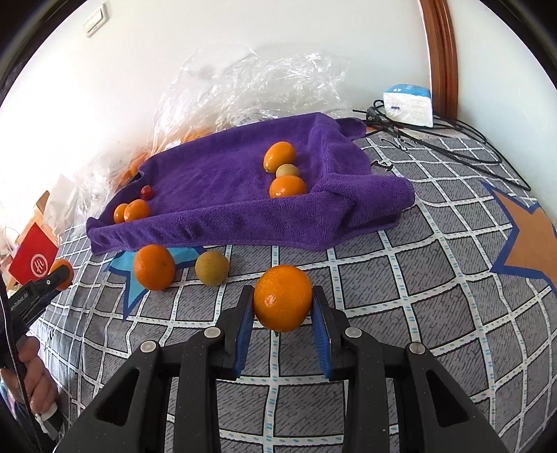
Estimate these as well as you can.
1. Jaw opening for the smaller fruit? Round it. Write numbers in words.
Three centimetres.
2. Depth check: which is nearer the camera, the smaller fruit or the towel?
The smaller fruit.
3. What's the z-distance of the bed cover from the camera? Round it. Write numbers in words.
Eleven centimetres.
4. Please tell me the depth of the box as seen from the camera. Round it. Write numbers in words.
Twenty-six centimetres.
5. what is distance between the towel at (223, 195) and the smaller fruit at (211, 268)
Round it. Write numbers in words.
Eleven centimetres.
